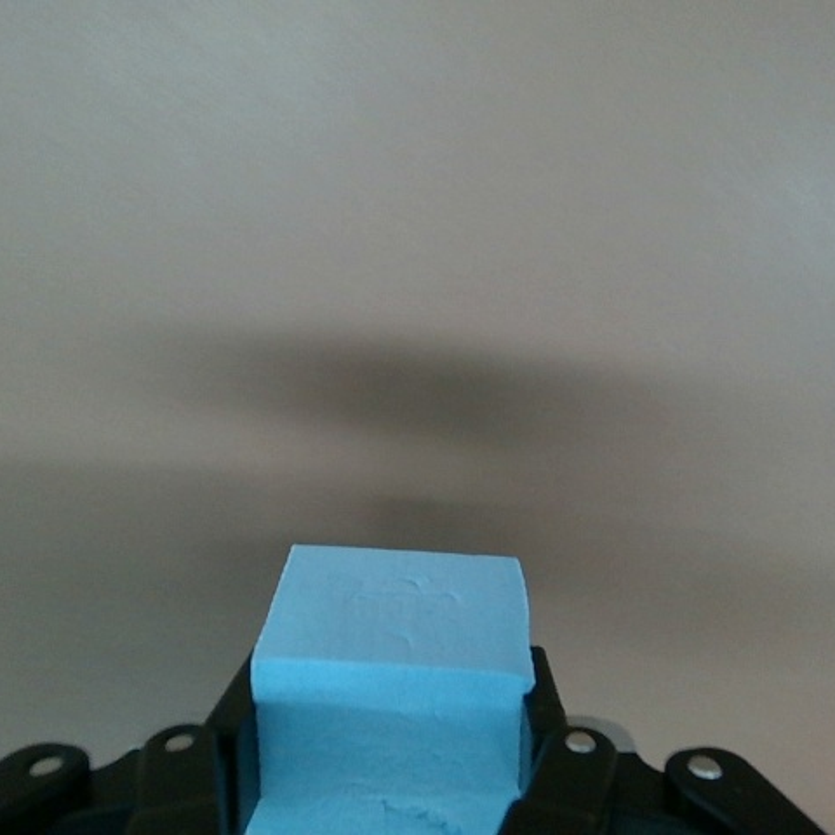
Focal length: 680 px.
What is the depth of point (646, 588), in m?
0.304
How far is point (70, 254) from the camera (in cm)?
24.4
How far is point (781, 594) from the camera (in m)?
0.311
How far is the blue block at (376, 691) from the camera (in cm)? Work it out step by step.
Actual size ≈ 5.3 cm
Edge pixels: (252, 690), (524, 693)
Size in the image = √((524 − 252)² + (693 − 690)²) = 272 px
Distance = focal length × actual size ÷ size in the image = 680 × 5.3 ÷ 272 = 13.2 cm
